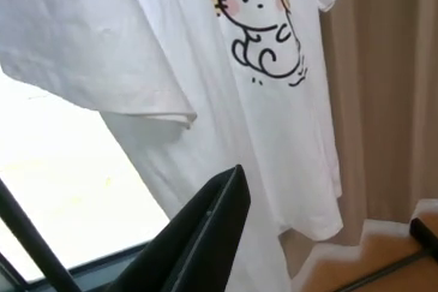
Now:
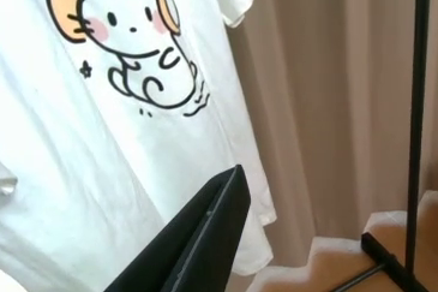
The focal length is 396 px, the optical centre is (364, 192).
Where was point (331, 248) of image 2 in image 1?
[381, 230]
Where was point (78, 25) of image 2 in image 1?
[217, 2]
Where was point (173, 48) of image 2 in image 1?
[286, 24]
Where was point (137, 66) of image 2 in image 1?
[258, 39]
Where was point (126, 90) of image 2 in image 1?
[244, 60]
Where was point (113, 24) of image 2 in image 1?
[245, 1]
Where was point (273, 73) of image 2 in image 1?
[348, 58]
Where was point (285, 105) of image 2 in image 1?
[354, 88]
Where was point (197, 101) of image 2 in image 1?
[300, 73]
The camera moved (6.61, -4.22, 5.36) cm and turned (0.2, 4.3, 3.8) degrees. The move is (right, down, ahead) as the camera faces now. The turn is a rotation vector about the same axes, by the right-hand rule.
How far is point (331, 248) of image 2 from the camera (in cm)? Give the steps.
Same point in image 1: (381, 230)
Lens distortion: small
With the camera's turn undone = (381, 230) rotated by (-0.2, -4.3, -3.8) degrees = (354, 231)
Parallax in x = 354 - 331 = 23 px
Pixels from centre = 354 - 364 = -10 px
Depth = (focal length * move right - pixels from centre * move ahead) / parallax = (396 * 6.61 - (-10) * 5.36) / 23 = (2617.56 - (-53.6)) / 23 = 2671.16 / 23 = 116.1 cm
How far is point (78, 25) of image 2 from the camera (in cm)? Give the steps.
Same point in image 1: (217, 2)
Lens distortion: small
With the camera's turn undone = (217, 2) rotated by (-0.2, -4.3, -3.8) degrees = (170, 9)
Parallax in x = 170 - 78 = 92 px
Pixels from centre = 170 - 364 = -194 px
Depth = (focal length * move right - pixels from centre * move ahead) / parallax = (396 * 6.61 - (-194) * 5.36) / 92 = (2617.56 - (-1039.84)) / 92 = 3657.4 / 92 = 39.8 cm
